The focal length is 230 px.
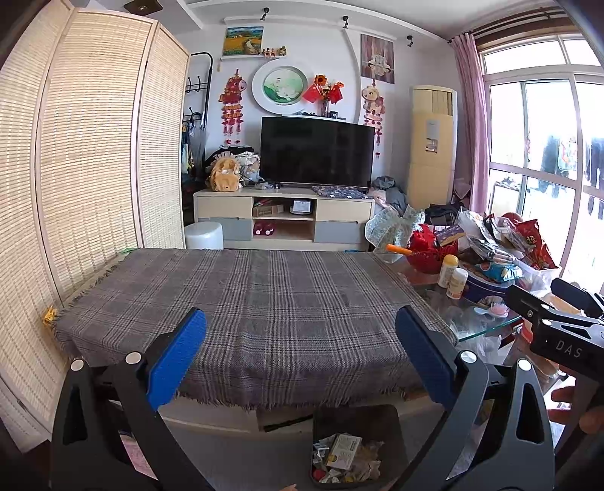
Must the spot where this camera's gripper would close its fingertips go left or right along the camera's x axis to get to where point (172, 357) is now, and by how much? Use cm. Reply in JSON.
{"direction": "left", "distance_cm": 5.3}

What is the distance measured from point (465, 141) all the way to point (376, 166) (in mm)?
1027

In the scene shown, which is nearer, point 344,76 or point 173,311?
point 173,311

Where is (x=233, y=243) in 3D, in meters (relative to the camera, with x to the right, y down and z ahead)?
(-0.572, -0.003, 1.860)

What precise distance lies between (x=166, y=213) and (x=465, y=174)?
99.07 inches

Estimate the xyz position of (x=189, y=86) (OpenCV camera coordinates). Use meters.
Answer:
(-1.151, -1.597, 1.757)

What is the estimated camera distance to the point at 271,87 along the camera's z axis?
6.297 ft

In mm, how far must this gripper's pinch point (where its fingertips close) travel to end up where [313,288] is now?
493

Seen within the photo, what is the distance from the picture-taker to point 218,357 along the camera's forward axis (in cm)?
35.7

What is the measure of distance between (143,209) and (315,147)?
1.609 m

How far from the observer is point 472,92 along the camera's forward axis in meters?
1.405

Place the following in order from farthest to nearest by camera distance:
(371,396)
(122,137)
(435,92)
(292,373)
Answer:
1. (435,92)
2. (122,137)
3. (371,396)
4. (292,373)

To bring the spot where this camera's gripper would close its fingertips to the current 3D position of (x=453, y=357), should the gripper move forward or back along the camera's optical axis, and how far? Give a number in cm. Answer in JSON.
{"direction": "back", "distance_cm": 6.4}

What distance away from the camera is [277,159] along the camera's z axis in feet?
6.675

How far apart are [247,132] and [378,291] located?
6.692 ft

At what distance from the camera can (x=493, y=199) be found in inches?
72.63

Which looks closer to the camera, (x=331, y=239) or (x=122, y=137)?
(x=122, y=137)

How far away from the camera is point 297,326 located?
0.464 m

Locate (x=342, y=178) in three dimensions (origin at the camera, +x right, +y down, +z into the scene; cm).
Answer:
(37.6, -61.6, 214.3)

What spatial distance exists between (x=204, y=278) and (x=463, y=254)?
85.6 cm

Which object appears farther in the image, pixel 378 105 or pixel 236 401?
pixel 378 105

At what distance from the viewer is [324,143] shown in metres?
2.034

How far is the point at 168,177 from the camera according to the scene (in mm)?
1107

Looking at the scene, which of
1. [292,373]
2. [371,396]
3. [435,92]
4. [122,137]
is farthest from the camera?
[435,92]

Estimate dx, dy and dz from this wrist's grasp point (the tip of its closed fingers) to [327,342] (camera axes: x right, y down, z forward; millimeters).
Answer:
(49, 157, 292)

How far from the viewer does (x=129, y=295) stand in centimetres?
48.3

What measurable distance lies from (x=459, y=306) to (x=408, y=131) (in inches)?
88.68
